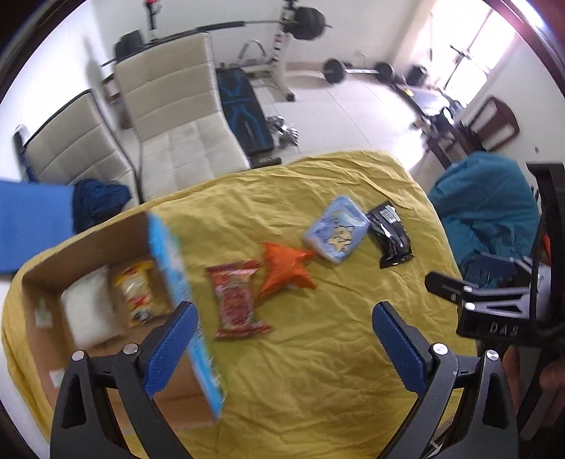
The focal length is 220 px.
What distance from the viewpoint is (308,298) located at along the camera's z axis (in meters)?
0.319

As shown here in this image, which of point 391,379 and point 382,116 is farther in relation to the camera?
point 382,116

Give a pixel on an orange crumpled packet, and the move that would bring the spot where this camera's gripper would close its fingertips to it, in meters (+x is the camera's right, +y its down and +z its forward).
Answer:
(286, 272), offset (0.004, 0.009, 0.151)

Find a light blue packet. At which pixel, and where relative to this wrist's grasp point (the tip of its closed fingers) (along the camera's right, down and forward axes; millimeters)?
(335, 230), offset (82, -49, 200)

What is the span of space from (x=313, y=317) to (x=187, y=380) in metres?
0.218

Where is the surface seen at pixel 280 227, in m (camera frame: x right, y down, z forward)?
(-0.004, -0.019, 0.347)

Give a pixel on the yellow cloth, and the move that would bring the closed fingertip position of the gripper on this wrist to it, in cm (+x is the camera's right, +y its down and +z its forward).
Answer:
(318, 371), offset (5.3, 16.6, 15.1)

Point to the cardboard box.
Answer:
[88, 247]

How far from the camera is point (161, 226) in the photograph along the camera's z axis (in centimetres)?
24.5

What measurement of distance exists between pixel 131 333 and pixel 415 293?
487 mm

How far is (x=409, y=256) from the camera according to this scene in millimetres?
353

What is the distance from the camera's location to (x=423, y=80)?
1860mm

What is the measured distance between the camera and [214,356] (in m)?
0.272

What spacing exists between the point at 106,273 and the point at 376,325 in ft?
1.173

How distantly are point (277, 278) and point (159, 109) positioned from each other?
2.848 ft

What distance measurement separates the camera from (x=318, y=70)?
1800 mm

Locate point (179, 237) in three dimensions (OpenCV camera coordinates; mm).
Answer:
(-162, -3, 311)

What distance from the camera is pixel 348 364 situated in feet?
0.947

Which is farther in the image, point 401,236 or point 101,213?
point 101,213

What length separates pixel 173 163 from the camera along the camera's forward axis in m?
0.719

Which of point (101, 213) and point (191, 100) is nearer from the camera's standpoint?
point (101, 213)

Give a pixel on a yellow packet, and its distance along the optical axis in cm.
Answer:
[141, 297], 24.0 cm

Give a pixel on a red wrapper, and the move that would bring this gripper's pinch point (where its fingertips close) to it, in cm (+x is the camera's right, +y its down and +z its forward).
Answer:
(238, 300), offset (-6.0, 4.8, 15.1)
